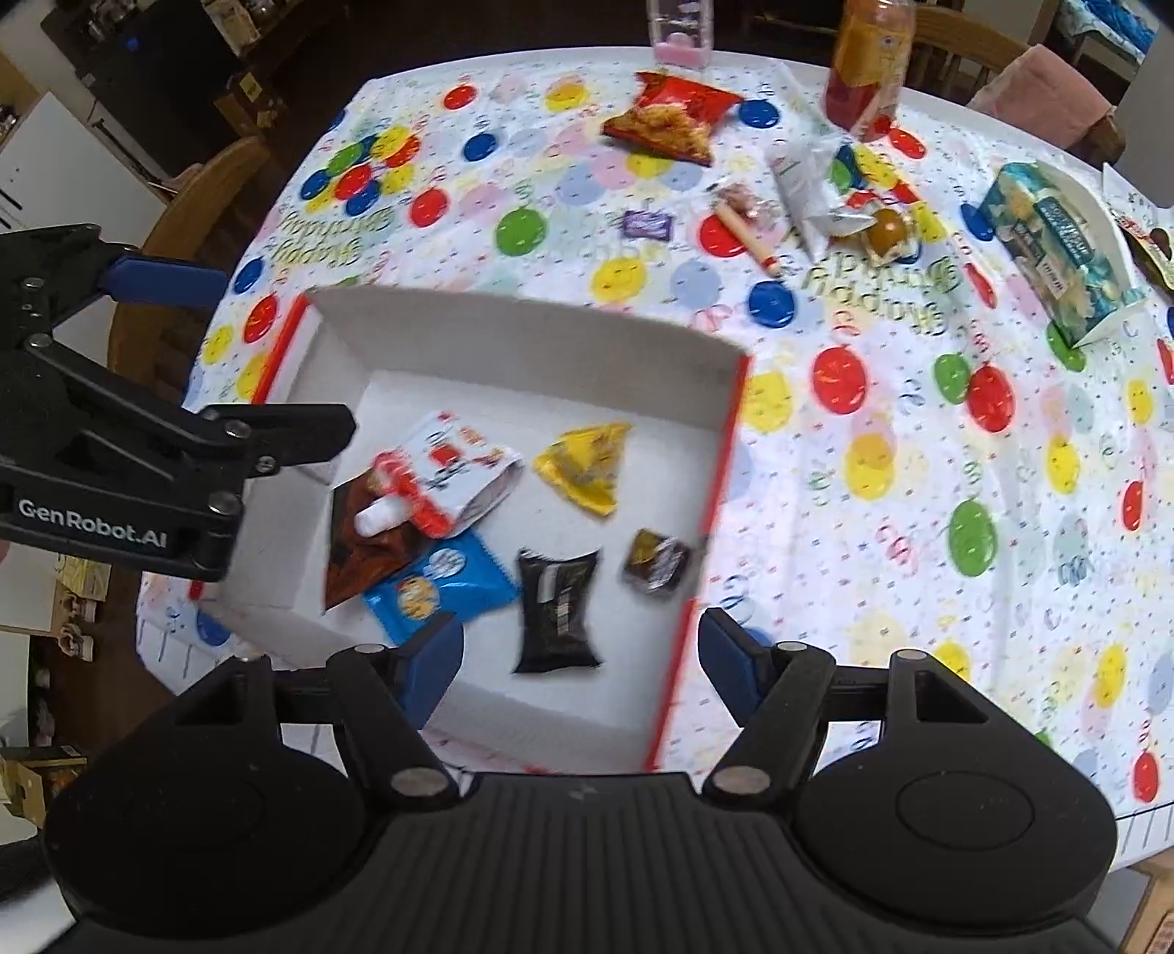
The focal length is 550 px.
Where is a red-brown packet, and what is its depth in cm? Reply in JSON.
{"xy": [674, 117], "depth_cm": 37.5}
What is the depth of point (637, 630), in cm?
32.6
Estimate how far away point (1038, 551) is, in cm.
29.0
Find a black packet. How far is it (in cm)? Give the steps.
Pixel: (556, 588)
Edge pixels: (557, 560), (557, 668)
Apparent size = 668 - 560 = 108 px
Real size: about 6.4 cm
Distance from the camera = focal length * real size / apparent size = 550 * 6.4 / 108 = 32.6 cm
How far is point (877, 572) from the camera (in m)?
0.31
